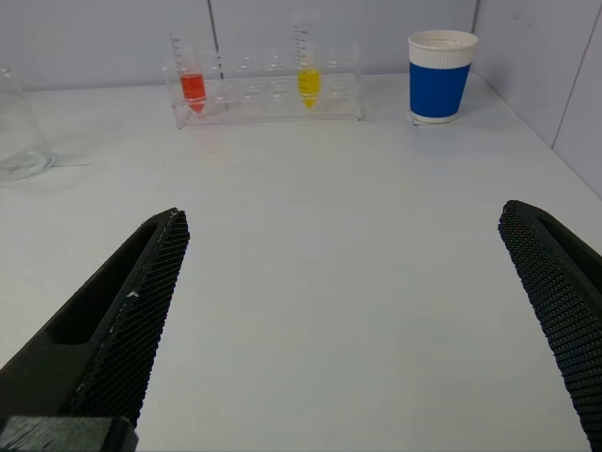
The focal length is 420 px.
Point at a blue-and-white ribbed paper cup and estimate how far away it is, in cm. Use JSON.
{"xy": [440, 48], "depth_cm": 43.9}
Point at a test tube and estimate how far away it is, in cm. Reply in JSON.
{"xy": [307, 55], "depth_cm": 49.8}
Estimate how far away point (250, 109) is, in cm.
54.5
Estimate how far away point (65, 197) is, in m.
0.410
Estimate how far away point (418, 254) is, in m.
0.319
